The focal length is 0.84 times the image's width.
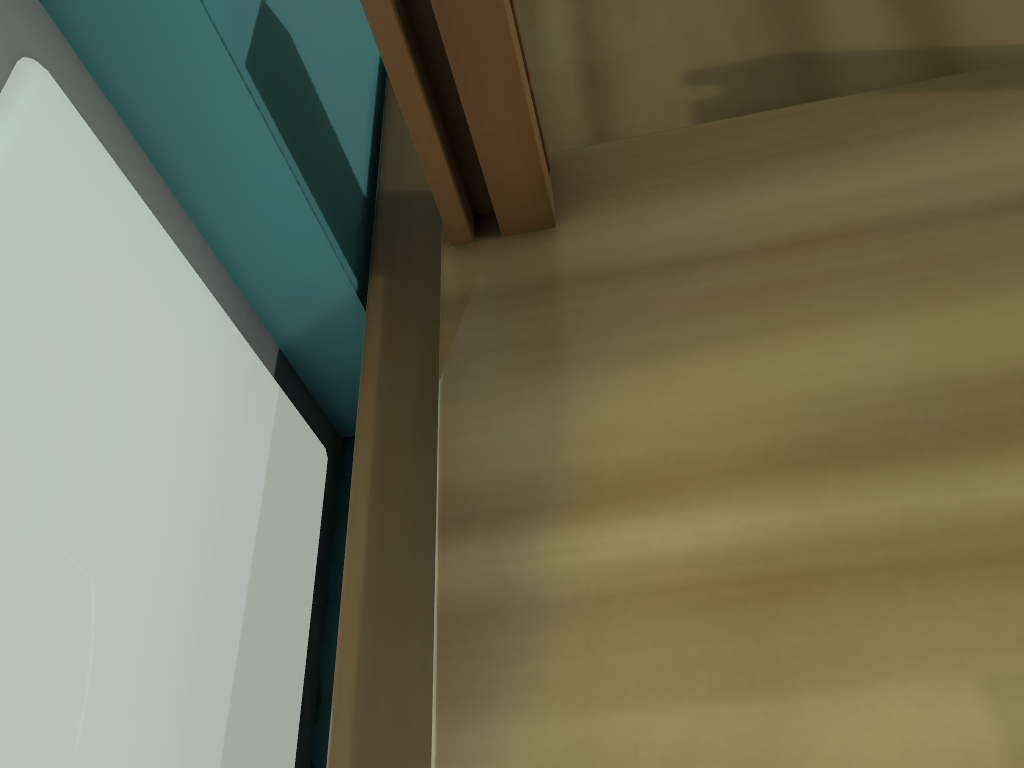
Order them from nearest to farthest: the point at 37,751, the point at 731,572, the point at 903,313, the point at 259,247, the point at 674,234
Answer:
the point at 37,751, the point at 731,572, the point at 903,313, the point at 674,234, the point at 259,247

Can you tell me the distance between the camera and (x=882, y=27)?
317 mm

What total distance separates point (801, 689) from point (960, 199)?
0.489 feet

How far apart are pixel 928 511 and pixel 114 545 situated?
0.187 metres

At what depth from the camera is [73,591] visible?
18.5 cm

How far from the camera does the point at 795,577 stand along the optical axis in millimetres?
192

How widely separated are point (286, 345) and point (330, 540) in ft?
0.262

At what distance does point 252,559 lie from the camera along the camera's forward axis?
267 mm

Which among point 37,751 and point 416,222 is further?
point 416,222

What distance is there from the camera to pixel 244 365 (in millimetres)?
282

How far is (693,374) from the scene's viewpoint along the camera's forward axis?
229 mm

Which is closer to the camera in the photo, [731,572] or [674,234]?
[731,572]

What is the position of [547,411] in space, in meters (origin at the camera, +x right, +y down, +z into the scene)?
(0.010, 0.007, 0.232)

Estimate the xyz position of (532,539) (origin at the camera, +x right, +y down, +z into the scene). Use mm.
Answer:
(5, 38, 211)

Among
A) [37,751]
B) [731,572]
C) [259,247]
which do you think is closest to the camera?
[37,751]

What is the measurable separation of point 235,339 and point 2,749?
14.4 cm

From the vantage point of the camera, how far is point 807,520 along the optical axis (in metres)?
0.199

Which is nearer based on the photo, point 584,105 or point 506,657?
point 506,657

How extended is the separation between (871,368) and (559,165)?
12.4 cm

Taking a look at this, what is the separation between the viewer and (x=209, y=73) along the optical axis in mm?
229

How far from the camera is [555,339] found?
246 mm

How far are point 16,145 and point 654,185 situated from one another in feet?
0.577

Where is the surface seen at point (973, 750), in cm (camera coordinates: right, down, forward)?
(8.9, 7.0, 16.5)
